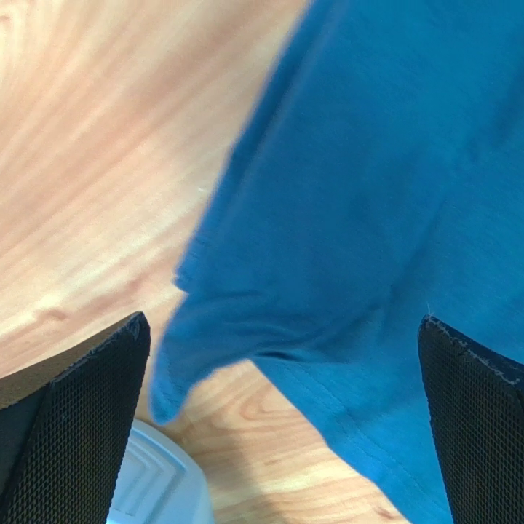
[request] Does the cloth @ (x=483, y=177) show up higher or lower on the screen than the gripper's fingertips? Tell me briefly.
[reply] The cloth @ (x=483, y=177) is higher in the frame.
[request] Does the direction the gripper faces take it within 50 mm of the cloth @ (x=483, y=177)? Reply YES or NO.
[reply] NO
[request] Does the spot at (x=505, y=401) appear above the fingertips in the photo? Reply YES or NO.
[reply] NO.
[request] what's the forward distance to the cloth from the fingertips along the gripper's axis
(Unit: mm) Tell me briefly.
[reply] 50 mm from the fingertips.
